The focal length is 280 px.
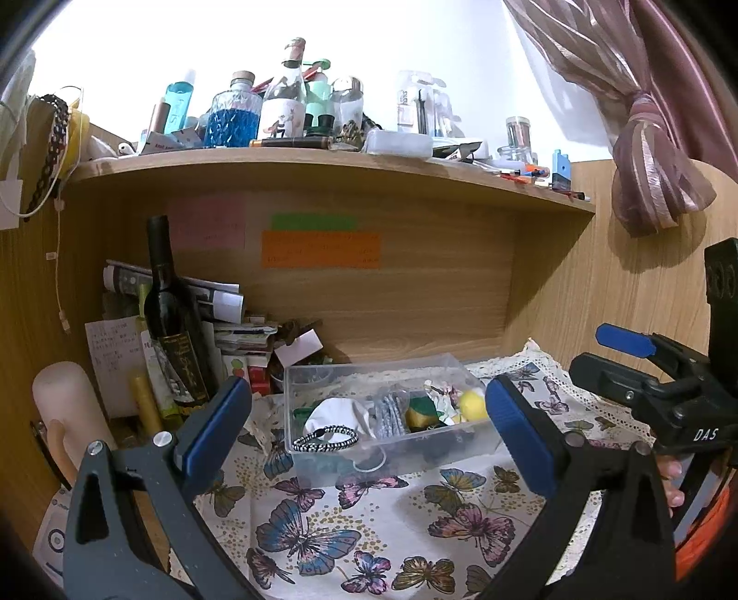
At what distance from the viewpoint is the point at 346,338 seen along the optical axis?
525 mm

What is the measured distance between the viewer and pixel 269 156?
224mm

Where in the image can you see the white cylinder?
(69, 406)

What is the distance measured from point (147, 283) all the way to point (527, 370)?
666mm

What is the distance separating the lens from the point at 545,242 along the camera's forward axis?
483 millimetres

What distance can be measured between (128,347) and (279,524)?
29.0 centimetres

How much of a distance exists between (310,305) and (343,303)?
0.196 feet

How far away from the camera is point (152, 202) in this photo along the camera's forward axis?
1.186 feet

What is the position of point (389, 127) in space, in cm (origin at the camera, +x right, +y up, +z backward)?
(3.7, 31.6, -45.7)

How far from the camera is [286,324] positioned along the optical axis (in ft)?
1.50

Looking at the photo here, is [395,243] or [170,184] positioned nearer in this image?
[170,184]

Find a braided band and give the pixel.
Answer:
(325, 437)

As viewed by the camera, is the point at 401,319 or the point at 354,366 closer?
the point at 354,366

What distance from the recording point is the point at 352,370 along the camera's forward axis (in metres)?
0.40

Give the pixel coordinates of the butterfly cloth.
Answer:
(323, 531)

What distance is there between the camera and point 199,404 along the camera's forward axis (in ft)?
0.95

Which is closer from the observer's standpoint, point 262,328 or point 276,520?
point 276,520

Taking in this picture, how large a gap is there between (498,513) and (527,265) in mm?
486

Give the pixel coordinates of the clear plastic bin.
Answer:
[383, 411]

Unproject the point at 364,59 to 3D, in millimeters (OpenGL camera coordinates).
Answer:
(-10, 475, -415)

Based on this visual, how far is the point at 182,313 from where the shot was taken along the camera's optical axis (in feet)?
0.89
